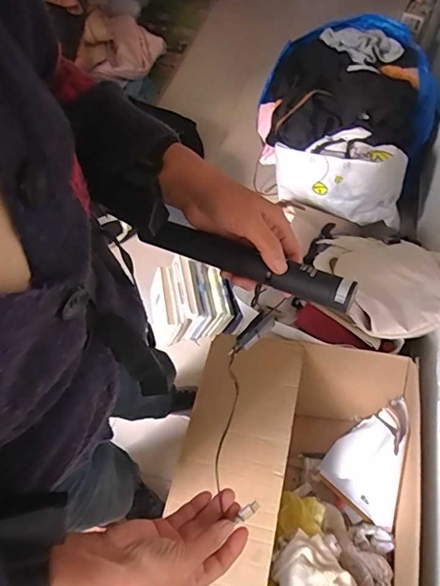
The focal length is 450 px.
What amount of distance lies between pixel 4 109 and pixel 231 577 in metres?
0.94

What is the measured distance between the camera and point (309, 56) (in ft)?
5.31

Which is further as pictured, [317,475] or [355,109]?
[355,109]

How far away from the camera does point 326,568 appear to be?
98.7 centimetres

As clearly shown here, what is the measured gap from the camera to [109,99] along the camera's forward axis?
0.42 metres

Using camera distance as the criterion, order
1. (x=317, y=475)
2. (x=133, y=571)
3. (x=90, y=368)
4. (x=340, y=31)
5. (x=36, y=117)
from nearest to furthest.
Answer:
1. (x=36, y=117)
2. (x=133, y=571)
3. (x=90, y=368)
4. (x=317, y=475)
5. (x=340, y=31)

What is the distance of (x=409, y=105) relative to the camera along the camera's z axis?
56.30 inches

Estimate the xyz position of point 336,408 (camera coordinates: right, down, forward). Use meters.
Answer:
(0.325, 0.321, 1.262)

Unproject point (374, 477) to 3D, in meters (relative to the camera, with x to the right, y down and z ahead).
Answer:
(0.394, 0.471, 1.156)

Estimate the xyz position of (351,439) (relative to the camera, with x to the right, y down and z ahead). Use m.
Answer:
(0.351, 0.391, 1.210)

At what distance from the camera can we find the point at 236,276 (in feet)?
1.44

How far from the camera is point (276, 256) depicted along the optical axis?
0.40 meters

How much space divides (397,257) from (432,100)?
710mm

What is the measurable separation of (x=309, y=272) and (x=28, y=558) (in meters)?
0.32

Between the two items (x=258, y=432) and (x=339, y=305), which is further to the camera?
(x=258, y=432)

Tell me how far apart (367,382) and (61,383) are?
99.7 centimetres

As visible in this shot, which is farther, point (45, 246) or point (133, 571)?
point (133, 571)

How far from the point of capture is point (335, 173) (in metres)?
1.42

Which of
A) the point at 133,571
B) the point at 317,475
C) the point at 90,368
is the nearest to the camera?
the point at 133,571

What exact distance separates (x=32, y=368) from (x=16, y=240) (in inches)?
3.27

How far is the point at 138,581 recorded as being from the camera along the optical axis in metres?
0.36

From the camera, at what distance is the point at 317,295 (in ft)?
1.31

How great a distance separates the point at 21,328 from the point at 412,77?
165.7 centimetres
